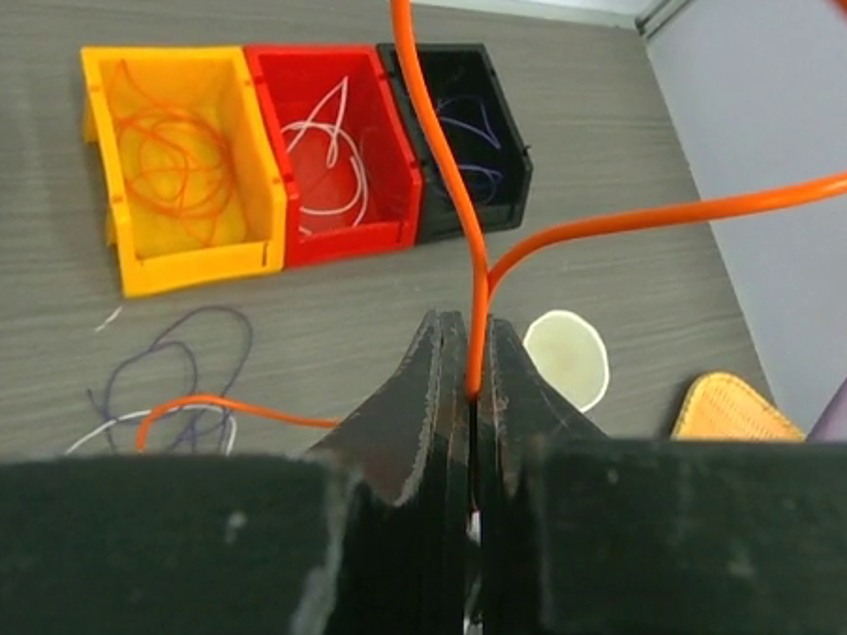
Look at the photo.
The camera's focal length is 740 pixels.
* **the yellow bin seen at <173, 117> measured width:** 4.6 in
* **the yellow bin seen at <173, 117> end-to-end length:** 7.2 in
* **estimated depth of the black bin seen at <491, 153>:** 28.7 in
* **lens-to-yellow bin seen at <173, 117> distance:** 24.5 in
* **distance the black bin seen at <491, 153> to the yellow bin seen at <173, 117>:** 11.4 in
